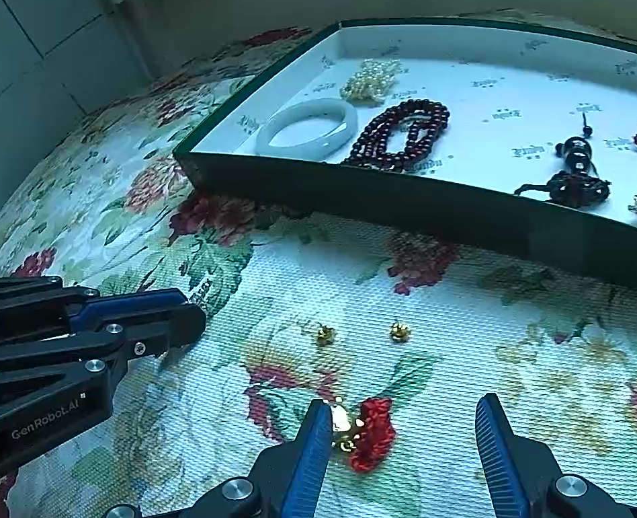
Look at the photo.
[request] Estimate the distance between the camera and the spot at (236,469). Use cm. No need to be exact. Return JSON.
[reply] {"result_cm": 14}
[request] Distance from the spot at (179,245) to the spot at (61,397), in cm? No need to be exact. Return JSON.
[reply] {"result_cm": 15}
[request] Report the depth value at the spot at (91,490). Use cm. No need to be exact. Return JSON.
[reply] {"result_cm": 16}
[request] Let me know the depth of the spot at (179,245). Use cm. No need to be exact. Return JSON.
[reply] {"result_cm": 24}
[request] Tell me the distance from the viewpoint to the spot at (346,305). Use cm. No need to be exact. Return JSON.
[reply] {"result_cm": 18}
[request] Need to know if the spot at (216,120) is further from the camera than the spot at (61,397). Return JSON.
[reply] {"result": true}
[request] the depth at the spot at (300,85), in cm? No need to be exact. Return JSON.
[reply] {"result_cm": 33}
